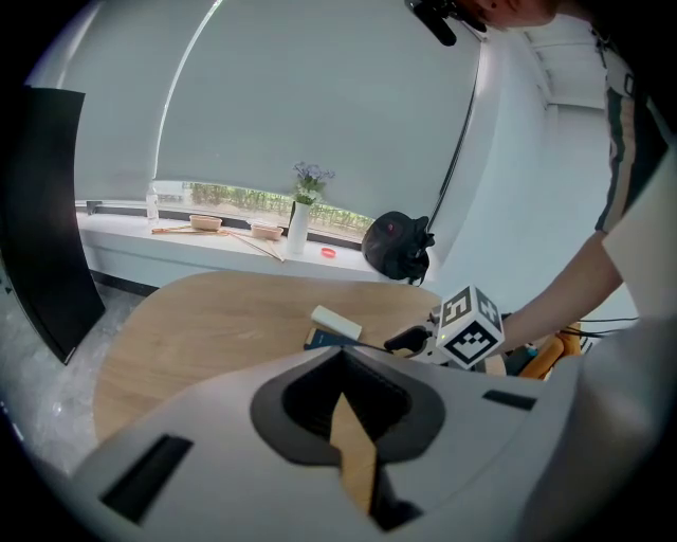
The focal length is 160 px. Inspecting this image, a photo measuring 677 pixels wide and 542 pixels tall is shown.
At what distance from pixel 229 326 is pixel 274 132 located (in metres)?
0.825

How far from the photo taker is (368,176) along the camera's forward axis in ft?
2.631

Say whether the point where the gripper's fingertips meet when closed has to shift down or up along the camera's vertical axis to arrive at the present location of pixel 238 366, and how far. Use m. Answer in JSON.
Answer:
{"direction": "down", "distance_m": 0.092}

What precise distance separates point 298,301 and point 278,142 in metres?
0.745

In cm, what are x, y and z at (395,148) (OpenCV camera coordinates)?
(31.6, -68.3, 74.8)

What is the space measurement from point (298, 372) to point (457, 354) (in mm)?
189

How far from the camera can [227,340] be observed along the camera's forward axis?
224mm

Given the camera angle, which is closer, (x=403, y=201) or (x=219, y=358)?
(x=219, y=358)

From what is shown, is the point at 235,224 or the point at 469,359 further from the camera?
the point at 235,224

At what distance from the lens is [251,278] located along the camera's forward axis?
38.8 centimetres

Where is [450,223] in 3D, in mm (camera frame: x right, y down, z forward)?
(742, -307, 923)

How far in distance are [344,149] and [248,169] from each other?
488mm

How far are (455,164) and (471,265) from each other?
758 millimetres

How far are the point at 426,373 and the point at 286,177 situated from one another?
873 millimetres

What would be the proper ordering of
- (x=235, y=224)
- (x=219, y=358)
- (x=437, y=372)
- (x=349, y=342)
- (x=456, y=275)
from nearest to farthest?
(x=437, y=372) → (x=219, y=358) → (x=349, y=342) → (x=235, y=224) → (x=456, y=275)

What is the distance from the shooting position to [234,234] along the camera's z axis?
0.740 metres

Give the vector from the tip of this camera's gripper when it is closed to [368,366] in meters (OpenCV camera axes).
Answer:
(0.008, -0.001, -0.032)

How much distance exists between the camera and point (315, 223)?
102.3cm

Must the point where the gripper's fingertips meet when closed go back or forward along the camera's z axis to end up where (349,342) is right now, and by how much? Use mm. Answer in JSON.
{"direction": "forward", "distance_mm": 175}

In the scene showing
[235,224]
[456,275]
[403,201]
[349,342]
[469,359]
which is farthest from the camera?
[456,275]

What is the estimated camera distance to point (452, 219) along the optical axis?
0.906 metres

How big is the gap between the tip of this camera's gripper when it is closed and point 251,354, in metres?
0.202

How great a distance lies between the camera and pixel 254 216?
0.885 metres

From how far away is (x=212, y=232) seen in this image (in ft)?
2.257

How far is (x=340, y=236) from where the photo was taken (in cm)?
105.9

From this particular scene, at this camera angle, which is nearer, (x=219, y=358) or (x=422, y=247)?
(x=219, y=358)

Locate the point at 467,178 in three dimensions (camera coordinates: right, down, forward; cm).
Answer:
(82.9, -59.3, 78.7)
